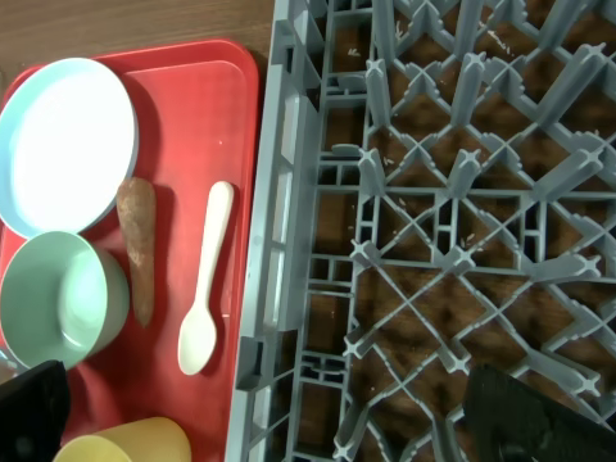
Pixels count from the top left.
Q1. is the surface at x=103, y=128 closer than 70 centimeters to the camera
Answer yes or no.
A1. Yes.

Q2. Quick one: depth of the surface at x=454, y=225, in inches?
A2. Around 11.5 inches.

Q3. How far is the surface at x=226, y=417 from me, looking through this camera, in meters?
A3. Around 0.321 meters.

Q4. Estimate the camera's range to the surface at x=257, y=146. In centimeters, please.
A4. Around 34.2 centimeters.

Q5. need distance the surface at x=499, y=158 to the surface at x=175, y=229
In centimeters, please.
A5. Around 25.7 centimeters.

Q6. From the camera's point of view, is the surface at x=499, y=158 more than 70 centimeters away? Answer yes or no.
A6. No.

